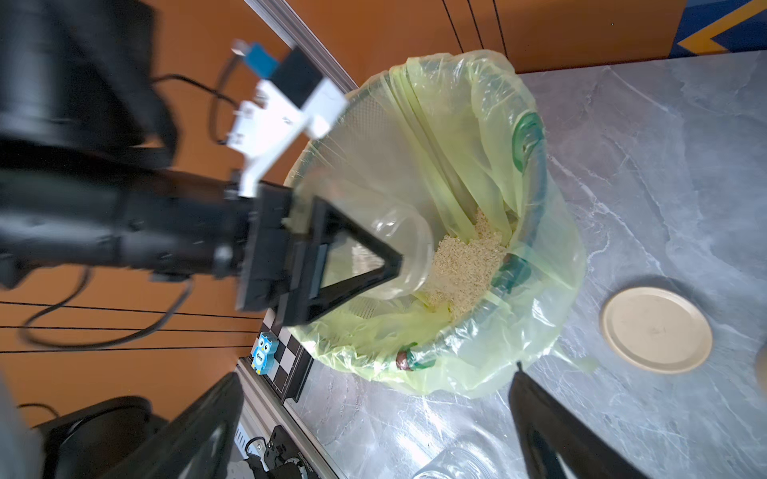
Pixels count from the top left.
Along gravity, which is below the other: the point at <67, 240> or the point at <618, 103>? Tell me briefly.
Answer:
The point at <618, 103> is lower.
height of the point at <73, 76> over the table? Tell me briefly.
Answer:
It's 16.9 in up.
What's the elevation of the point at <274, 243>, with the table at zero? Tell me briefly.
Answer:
It's 13.5 in up.
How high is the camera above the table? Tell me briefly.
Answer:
It's 16.7 in up.
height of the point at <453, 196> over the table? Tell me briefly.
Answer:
It's 4.9 in up.
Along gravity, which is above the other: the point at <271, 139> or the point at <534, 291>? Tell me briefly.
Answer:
The point at <271, 139> is higher.
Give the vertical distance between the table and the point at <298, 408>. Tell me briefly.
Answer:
It's 0.0 in up.
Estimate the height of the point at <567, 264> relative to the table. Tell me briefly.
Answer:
Its height is 9.6 in.
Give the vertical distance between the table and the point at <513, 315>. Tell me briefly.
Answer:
Its height is 10.0 in.
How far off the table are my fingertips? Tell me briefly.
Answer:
The drop is 13.3 in.
